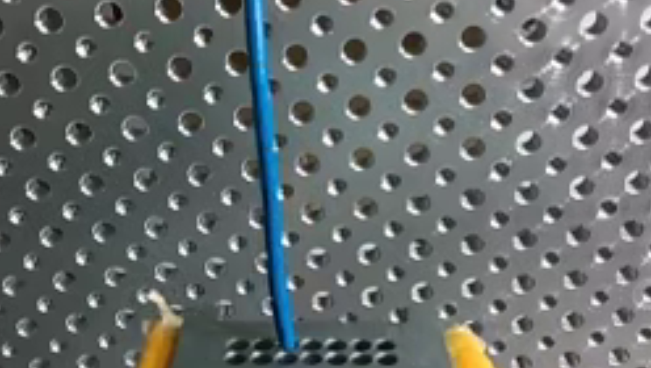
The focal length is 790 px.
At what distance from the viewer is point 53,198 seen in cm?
29.2

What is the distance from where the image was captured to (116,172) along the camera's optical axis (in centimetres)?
28.8

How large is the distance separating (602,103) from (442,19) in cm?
6.6

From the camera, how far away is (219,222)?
0.979ft

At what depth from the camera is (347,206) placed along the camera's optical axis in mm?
297

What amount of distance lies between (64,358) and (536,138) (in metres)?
0.208

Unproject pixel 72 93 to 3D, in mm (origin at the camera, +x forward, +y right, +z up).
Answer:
(275, -88, 31)

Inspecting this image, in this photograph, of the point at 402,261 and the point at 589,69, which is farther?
the point at 402,261

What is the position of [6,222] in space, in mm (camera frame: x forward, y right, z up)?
(295, -120, -14)

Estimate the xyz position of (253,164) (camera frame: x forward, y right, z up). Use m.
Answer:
(0.295, -0.027, 0.007)

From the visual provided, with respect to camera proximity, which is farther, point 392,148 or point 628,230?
point 628,230

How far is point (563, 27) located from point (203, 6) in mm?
121

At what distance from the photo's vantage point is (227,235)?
0.988 ft

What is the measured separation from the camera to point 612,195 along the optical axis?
299 mm

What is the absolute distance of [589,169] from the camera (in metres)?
0.295

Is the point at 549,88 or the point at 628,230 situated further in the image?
the point at 628,230

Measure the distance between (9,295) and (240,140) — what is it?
11.5 centimetres

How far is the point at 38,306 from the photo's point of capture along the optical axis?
1.022 feet

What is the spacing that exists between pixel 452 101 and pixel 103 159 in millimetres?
127

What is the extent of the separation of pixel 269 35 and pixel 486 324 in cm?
14.7

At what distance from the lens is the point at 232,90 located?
27.7cm
